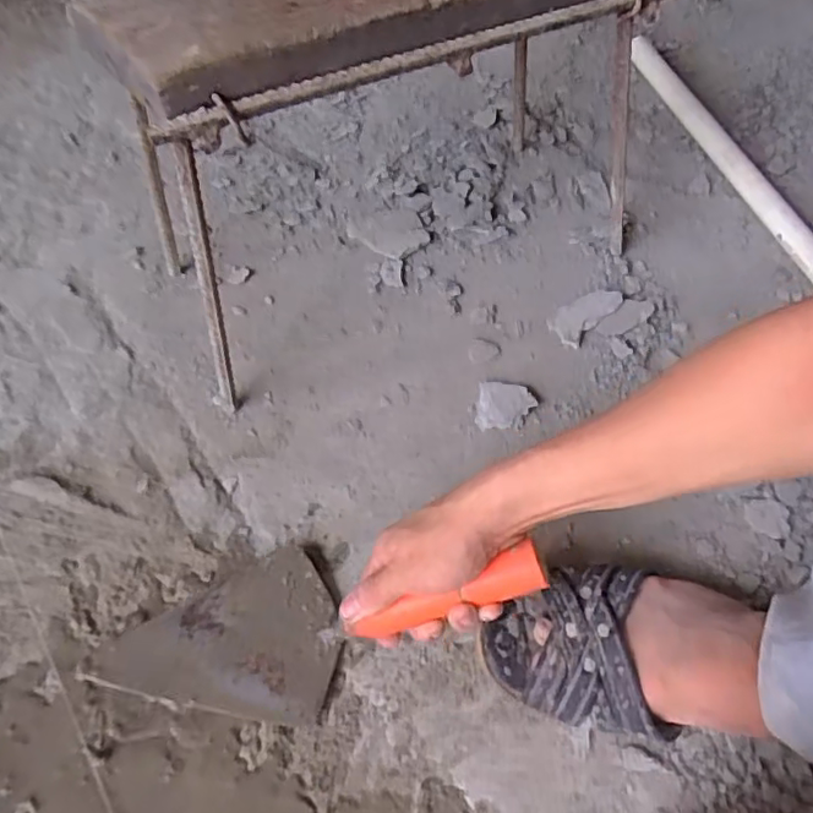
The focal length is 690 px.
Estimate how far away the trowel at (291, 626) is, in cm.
47.3
